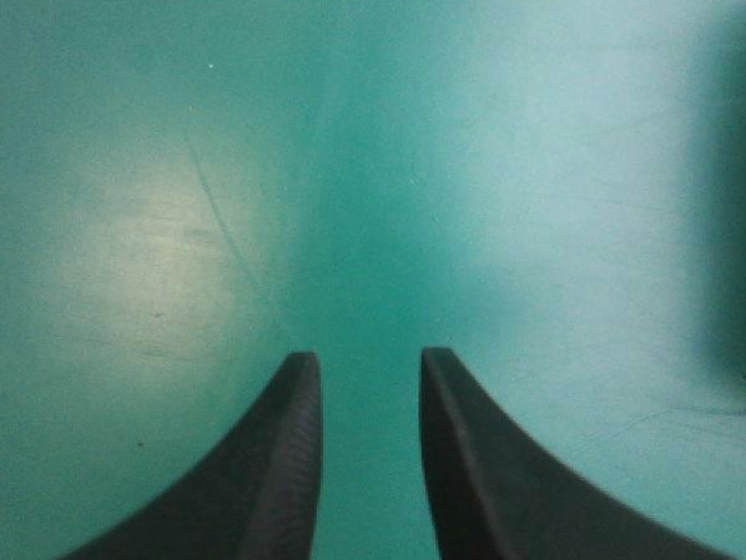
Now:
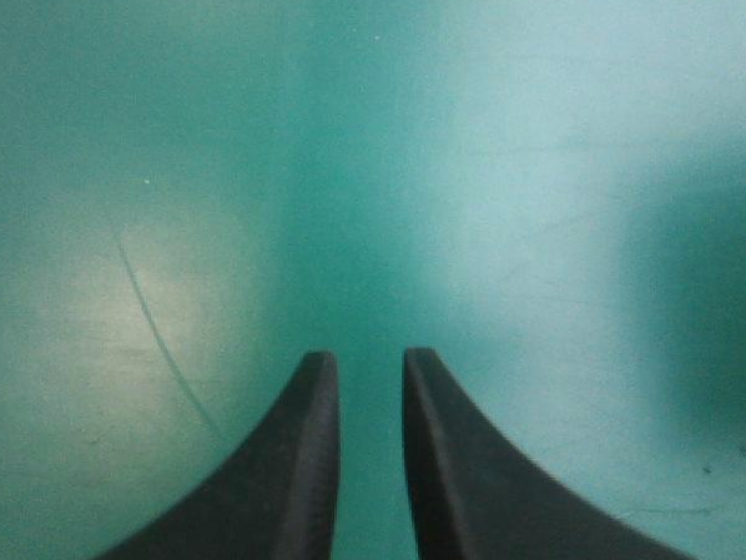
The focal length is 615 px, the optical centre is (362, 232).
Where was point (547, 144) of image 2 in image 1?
[613, 43]
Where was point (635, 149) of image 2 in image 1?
[707, 52]
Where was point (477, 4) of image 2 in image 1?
out of view
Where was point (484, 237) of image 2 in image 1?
[539, 139]
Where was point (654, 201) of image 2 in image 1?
[722, 108]
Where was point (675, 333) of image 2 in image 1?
[730, 246]
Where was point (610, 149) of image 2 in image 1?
[680, 51]
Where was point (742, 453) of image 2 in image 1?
out of view
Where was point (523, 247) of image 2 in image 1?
[579, 151]
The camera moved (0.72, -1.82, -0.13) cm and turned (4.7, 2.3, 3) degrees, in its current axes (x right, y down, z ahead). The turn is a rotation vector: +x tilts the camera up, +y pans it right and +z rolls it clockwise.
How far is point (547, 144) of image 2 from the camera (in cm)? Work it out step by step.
Same point in image 1: (613, 43)
Lens distortion: small
Corrected for the turn = (613, 43) rotated by (-4.7, -2.3, -3) degrees = (571, 88)
Disparity in y = 88 - 144 = -56 px
Pixels from centre = 88 - 232 = -144 px
Depth = (focal length * move down - pixels from centre * move ahead) / disparity = (615 * (-1.82) - (-144) * (-0.13)) / (-56) = (-1119.3 - 18.72) / (-56) = -1138.02 / (-56) = 20.3 cm
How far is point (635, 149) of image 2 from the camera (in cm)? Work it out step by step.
Same point in image 1: (707, 52)
Lens distortion: small
Corrected for the turn = (707, 52) rotated by (-4.7, -2.3, -3) degrees = (660, 92)
Disparity in y = 92 - 149 = -57 px
Pixels from centre = 92 - 232 = -140 px
Depth = (focal length * move down - pixels from centre * move ahead) / disparity = (615 * (-1.82) - (-140) * (-0.13)) / (-57) = (-1119.3 - 18.2) / (-57) = -1137.5 / (-57) = 20.0 cm
